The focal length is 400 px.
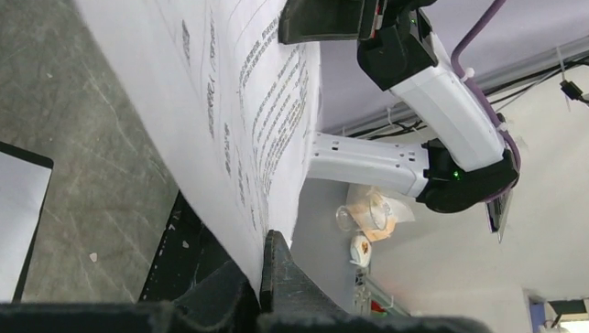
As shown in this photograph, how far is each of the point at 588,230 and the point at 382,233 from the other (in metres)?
1.114

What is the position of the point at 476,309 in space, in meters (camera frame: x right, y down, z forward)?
(1.112, 0.876, 2.380)

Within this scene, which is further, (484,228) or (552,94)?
(484,228)

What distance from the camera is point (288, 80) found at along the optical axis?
20.8 cm

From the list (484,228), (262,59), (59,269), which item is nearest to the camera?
(262,59)

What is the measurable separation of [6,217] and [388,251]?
1808 millimetres

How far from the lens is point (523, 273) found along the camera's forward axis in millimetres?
2013

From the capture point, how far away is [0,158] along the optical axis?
0.386m

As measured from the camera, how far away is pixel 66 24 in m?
0.498

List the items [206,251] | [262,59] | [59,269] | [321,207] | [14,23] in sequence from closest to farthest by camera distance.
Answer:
[262,59] → [59,269] → [14,23] → [206,251] → [321,207]

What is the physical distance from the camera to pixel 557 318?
87.91 inches

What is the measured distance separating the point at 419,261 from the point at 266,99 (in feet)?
6.677

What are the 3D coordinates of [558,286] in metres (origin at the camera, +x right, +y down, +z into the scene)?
(1.422, 0.651, 2.115)

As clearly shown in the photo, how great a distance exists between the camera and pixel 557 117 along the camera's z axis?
106.9cm

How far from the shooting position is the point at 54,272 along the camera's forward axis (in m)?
0.398

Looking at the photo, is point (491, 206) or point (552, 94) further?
point (552, 94)

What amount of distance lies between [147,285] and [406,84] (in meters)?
0.381

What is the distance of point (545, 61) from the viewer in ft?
2.277

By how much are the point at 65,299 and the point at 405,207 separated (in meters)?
0.809

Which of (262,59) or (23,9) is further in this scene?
(23,9)

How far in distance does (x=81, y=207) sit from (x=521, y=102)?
1.039 m

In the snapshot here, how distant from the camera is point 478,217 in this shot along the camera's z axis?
5.279ft

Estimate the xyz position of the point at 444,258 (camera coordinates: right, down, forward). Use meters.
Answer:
(0.751, 0.462, 1.968)
